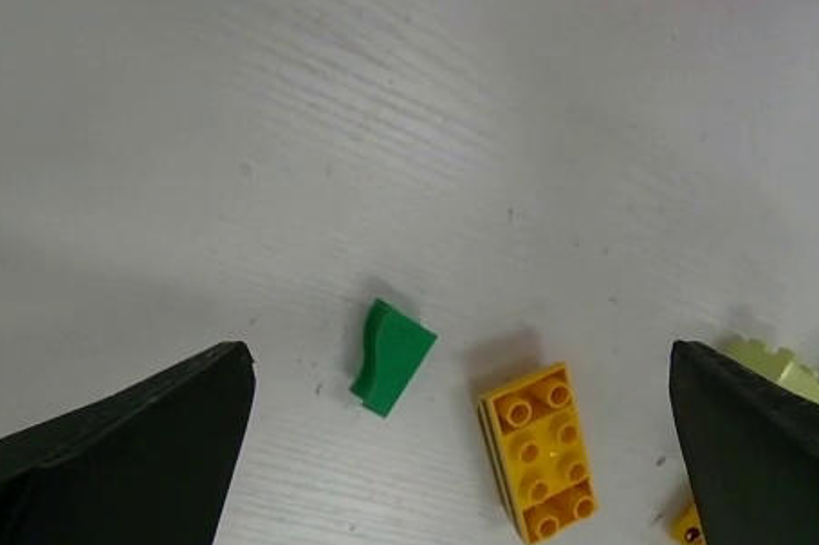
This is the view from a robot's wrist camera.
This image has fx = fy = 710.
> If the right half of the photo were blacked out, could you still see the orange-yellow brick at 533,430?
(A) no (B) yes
A
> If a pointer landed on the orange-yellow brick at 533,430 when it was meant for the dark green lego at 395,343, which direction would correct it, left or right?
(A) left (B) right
A
